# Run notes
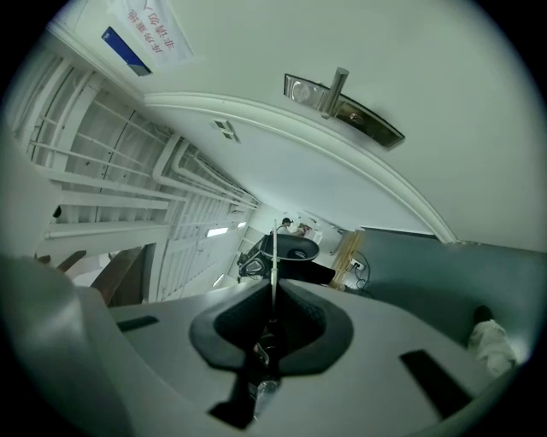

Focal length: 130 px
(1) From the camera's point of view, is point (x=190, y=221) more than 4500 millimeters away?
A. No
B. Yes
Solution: A. No
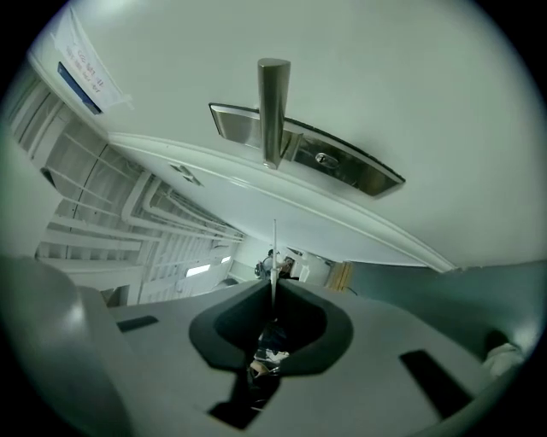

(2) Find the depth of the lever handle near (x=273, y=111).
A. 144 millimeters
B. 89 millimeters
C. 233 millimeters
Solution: B. 89 millimeters
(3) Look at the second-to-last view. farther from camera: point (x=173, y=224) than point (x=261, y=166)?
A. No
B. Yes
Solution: B. Yes
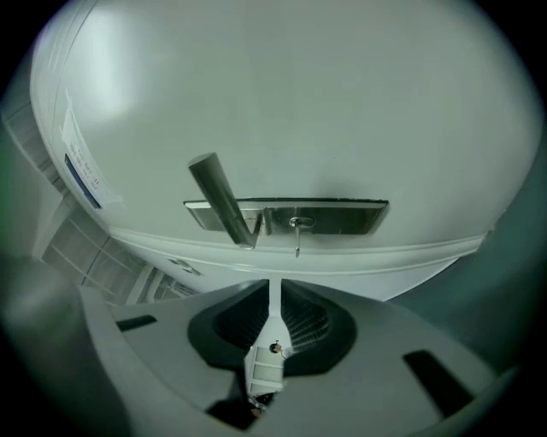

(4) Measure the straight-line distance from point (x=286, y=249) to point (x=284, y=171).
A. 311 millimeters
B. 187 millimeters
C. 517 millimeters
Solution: B. 187 millimeters
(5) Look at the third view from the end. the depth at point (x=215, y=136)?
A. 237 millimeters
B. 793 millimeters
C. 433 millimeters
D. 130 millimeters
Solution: B. 793 millimeters
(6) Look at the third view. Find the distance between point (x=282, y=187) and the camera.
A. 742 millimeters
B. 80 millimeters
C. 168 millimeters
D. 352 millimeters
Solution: C. 168 millimeters
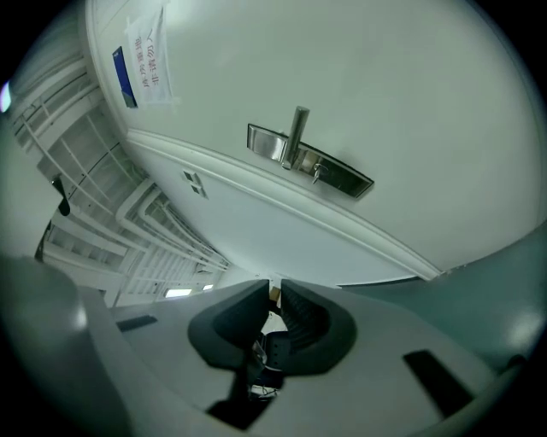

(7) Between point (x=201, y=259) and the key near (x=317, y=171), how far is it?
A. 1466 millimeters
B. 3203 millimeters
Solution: B. 3203 millimeters
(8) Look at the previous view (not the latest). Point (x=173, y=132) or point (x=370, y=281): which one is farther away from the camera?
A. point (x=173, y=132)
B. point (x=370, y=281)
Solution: B. point (x=370, y=281)
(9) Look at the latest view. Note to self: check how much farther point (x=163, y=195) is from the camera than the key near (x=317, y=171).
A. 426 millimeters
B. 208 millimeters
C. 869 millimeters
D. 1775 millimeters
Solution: C. 869 millimeters
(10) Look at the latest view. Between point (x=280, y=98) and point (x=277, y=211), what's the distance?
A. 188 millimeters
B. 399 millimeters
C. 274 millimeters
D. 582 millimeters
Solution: B. 399 millimeters
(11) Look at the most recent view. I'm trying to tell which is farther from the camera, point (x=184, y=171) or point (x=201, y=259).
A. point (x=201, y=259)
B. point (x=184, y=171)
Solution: A. point (x=201, y=259)
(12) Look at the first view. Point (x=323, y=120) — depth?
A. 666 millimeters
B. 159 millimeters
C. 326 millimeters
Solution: C. 326 millimeters
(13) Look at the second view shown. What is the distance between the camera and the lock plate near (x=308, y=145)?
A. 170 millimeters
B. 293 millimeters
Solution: A. 170 millimeters
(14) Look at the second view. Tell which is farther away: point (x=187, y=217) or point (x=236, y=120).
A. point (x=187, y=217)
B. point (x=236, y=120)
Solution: A. point (x=187, y=217)
